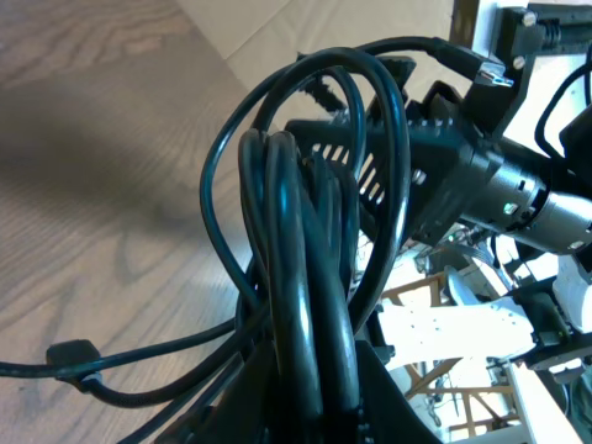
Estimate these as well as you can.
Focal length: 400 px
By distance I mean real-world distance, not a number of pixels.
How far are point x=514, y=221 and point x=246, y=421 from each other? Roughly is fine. 0.21 meters
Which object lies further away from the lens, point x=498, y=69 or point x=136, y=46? point x=136, y=46
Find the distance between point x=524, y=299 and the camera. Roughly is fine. 0.47 meters
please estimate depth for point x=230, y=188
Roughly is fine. 0.65 meters
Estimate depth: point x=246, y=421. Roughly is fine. 0.06 meters
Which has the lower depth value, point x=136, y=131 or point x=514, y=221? point x=514, y=221
